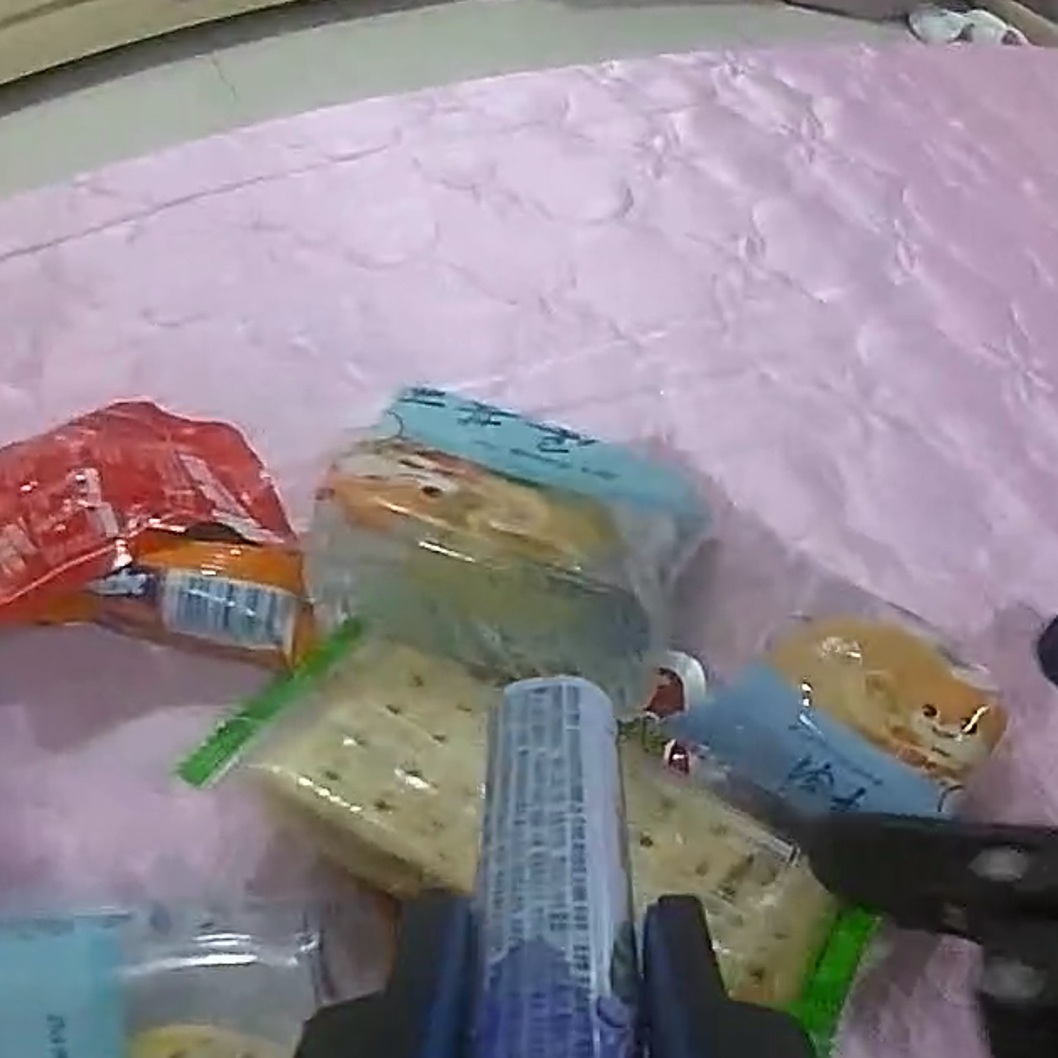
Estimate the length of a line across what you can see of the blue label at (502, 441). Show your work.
True size ≈ 7.5 cm
Endpoints: (391, 406), (703, 505)
Size in the image = √((703 - 391)² + (505 - 406)²) = 327 px
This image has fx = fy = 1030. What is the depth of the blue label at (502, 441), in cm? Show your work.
Distance = focal length · true size / size in the image = 1030 · 7.5 / 327 = 23.6 cm
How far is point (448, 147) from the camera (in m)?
0.35
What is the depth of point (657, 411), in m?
0.28
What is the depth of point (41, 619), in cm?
22.0
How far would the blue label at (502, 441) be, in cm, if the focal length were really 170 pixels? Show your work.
Distance = focal length · true size / size in the image = 170 · 7.5 / 327 = 3.9 cm
